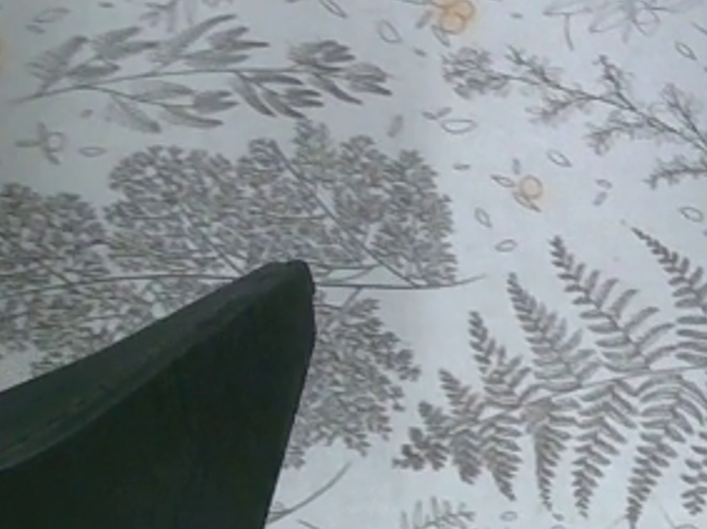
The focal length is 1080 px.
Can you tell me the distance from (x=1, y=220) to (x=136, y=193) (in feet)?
0.124

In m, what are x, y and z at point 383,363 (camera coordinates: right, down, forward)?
(0.011, 0.031, 0.358)

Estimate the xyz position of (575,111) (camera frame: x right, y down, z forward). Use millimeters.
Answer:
(76, -53, 364)

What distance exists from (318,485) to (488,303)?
0.251 feet

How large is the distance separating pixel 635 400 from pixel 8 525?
0.978 ft

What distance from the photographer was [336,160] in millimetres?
360

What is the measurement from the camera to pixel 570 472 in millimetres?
359

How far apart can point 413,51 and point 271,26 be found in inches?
1.82

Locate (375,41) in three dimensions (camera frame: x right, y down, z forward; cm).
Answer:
(0.8, -7.4, 36.2)

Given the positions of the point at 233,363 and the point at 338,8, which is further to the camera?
the point at 338,8

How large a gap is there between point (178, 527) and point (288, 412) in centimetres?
3.2

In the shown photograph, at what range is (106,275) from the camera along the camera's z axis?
13.99 inches

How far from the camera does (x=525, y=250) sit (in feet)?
1.185

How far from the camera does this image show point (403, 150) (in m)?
0.361

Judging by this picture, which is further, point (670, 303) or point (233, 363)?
point (670, 303)

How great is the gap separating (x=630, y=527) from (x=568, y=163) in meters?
0.124

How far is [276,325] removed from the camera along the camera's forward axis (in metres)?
0.143

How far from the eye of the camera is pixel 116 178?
0.357 metres

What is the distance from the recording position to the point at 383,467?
35.6 centimetres

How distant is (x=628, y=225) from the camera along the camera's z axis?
363mm
